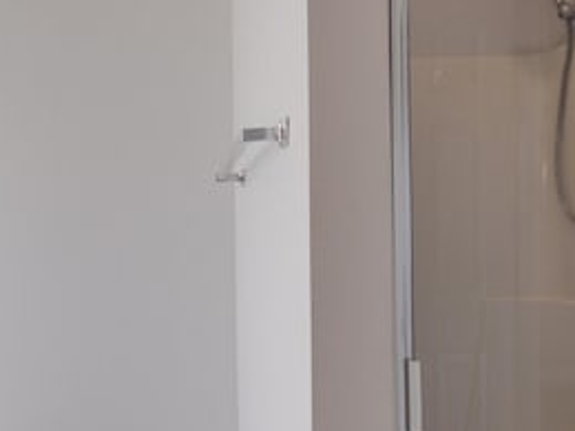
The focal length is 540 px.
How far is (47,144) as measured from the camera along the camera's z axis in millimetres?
1583

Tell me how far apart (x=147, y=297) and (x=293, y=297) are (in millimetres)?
825

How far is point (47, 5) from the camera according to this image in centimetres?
160

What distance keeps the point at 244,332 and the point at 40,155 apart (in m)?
0.83

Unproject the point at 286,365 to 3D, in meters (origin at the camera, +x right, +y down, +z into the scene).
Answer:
(-0.02, 0.28, 1.01)

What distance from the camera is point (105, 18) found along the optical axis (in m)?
1.64

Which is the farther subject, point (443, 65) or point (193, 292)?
point (193, 292)

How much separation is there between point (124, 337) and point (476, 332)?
39.6 inches

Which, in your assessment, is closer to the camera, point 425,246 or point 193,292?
point 425,246

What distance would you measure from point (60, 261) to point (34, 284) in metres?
0.11

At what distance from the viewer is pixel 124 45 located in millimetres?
1649

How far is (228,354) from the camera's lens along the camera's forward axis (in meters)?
1.67

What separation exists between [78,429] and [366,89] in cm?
134

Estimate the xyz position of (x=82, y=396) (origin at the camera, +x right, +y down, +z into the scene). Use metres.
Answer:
(-0.65, 0.57, 1.57)

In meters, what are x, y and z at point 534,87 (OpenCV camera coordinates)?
(0.45, -0.24, 1.21)

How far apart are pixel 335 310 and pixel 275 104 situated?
0.45m

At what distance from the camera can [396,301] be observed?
904 millimetres

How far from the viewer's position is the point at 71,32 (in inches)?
63.5

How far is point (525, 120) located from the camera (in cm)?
119

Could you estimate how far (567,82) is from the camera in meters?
1.23
